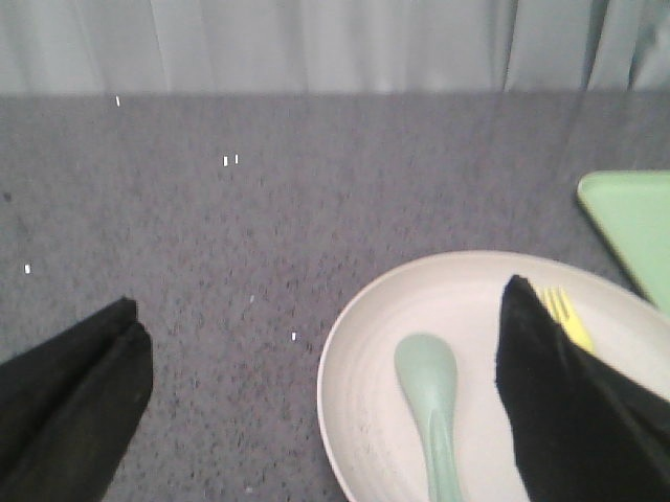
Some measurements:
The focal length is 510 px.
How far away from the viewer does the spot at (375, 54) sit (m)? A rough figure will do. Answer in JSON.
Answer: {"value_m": 0.66}
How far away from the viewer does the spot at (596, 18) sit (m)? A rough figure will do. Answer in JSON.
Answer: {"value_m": 0.63}
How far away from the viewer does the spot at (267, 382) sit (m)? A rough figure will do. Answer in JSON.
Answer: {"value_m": 0.32}
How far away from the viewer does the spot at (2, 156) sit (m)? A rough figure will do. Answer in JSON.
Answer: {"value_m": 0.55}
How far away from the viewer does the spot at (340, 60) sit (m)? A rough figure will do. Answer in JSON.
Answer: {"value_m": 0.66}
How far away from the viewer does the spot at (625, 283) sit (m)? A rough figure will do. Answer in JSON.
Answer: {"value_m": 0.38}
